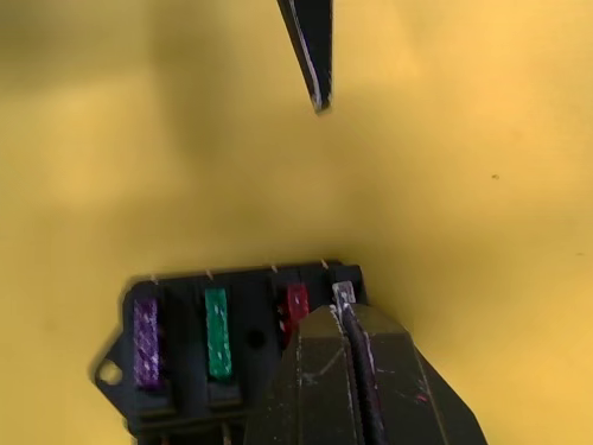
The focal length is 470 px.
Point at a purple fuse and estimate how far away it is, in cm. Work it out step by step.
Location: (146, 309)
Edge pixels: (143, 300), (148, 388)
Span in pixels = √((148 − 143)² + (388 − 300)²) = 88 px
True span ≈ 2.2 cm
Depth = focal length × true span ÷ span in pixels = 470 × 2.2 ÷ 88 = 11.8 cm
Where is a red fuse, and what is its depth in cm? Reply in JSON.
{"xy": [298, 303], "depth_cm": 12.2}
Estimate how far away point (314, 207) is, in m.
0.141
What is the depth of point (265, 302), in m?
0.126
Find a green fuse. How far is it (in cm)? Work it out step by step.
Location: (217, 317)
Edge pixels: (215, 288), (221, 381)
Span in pixels = √((221 − 215)² + (381 − 288)²) = 93 px
True span ≈ 2.4 cm
Depth = focal length × true span ÷ span in pixels = 470 × 2.4 ÷ 93 = 12.1 cm
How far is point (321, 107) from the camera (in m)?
0.098
